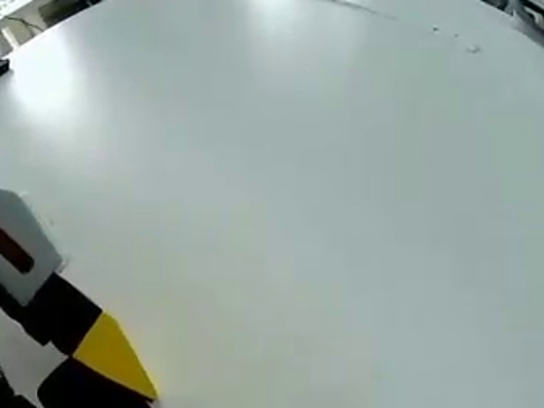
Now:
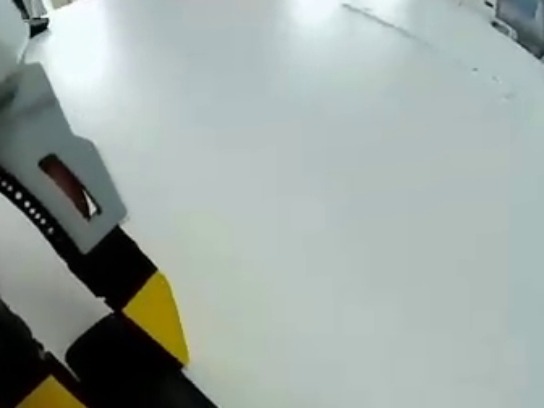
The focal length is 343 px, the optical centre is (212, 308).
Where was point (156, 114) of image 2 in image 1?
[123, 135]
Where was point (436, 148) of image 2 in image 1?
[412, 119]
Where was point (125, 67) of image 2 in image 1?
[90, 92]
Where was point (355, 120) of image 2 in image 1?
[324, 106]
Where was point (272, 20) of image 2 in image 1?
[230, 20]
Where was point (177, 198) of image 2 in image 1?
[152, 216]
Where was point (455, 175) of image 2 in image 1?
[437, 144]
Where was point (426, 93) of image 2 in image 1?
[395, 65]
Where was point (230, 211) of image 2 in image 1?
[206, 221]
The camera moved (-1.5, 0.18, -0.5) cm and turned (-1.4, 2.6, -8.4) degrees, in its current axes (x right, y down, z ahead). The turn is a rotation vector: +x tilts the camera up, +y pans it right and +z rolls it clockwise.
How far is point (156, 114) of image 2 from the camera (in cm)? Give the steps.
In image 1: (123, 135)
Lens distortion: too large to triangulate
Depth by eye ≈ 24.2 cm
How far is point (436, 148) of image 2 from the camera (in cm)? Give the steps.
In image 1: (412, 119)
Lens distortion: too large to triangulate
Depth by eye ≈ 21.8 cm
